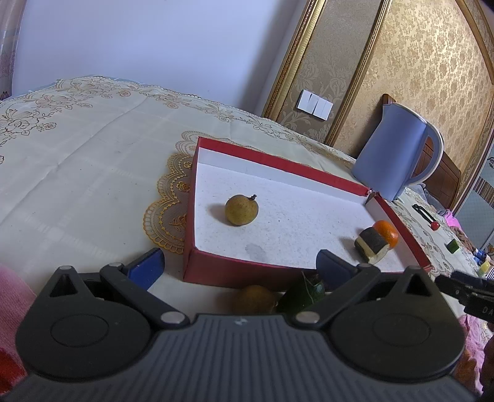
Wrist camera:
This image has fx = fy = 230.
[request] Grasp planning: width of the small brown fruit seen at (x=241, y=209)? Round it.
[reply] around 3 cm
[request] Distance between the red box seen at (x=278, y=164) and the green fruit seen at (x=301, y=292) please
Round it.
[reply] around 20 cm
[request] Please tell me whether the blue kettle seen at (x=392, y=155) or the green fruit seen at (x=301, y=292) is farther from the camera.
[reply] the blue kettle
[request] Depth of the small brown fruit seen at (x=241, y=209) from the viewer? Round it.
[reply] around 20 cm
